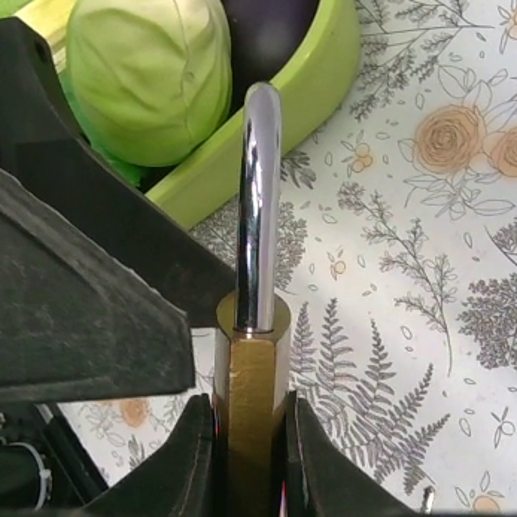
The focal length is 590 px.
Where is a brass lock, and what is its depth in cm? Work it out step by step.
Location: (251, 377)
Endpoints: (219, 327), (289, 331)
Apparent span = sqrt((289 - 219)^2 + (331 - 327)^2) = 70 px
Physical span: about 1.4 cm
Depth = focal length * physical span / apparent span = 590 * 1.4 / 70 = 11.8 cm
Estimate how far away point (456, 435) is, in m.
0.305
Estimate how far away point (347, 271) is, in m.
0.350
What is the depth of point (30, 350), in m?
0.093
